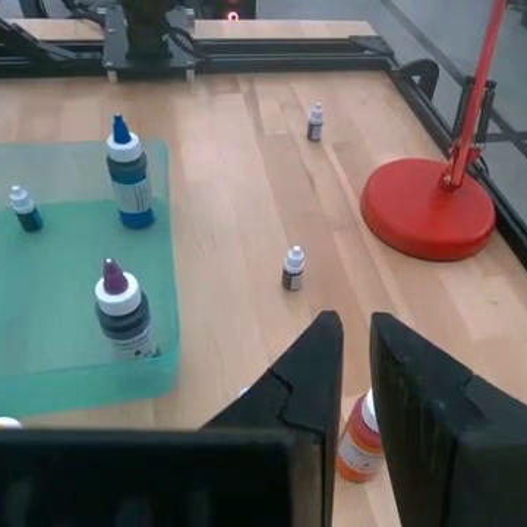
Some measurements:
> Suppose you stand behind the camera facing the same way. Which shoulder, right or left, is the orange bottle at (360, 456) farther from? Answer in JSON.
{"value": "left"}
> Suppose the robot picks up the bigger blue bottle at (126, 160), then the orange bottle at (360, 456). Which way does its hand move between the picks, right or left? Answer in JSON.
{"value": "right"}
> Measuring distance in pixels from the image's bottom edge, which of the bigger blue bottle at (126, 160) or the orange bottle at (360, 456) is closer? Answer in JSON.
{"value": "the orange bottle"}
